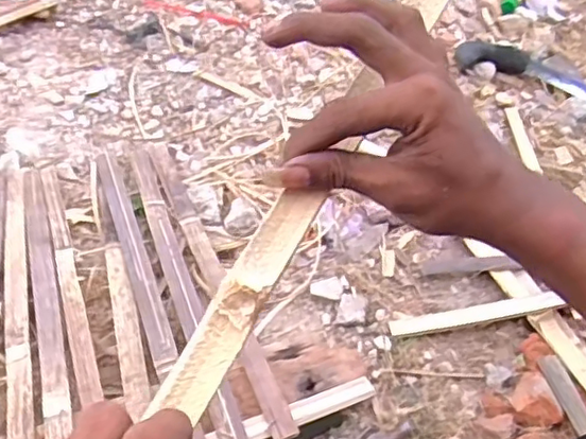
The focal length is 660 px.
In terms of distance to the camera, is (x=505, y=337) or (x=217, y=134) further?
(x=217, y=134)

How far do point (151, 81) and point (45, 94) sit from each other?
6.92 inches

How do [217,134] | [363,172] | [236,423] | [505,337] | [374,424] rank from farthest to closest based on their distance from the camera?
[217,134], [505,337], [374,424], [236,423], [363,172]

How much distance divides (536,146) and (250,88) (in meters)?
0.515

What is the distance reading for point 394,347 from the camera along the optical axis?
842mm

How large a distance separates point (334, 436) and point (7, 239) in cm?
49.2

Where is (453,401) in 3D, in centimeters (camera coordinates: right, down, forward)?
(19.7, 22.3, 79.8)

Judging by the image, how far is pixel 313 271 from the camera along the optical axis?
920mm

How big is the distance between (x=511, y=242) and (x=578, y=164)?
896 millimetres

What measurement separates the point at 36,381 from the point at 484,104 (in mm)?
897

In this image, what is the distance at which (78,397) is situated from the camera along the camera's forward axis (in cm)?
71.6

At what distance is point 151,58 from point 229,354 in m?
0.990

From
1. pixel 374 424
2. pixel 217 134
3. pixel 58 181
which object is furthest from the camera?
pixel 217 134

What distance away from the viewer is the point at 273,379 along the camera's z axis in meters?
0.744

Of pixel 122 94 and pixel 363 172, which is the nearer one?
pixel 363 172

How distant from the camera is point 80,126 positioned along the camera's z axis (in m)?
1.079

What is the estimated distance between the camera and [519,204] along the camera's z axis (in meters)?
0.310

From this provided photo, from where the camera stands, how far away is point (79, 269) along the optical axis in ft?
2.894

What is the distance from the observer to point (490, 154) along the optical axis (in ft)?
1.020

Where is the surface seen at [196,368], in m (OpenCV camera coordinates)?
(-0.044, 0.068, 0.300)

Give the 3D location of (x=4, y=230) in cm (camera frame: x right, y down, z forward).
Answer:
(-38.0, 1.5, 88.2)

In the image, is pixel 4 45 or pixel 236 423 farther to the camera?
pixel 4 45

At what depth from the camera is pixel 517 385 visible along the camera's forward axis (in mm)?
814
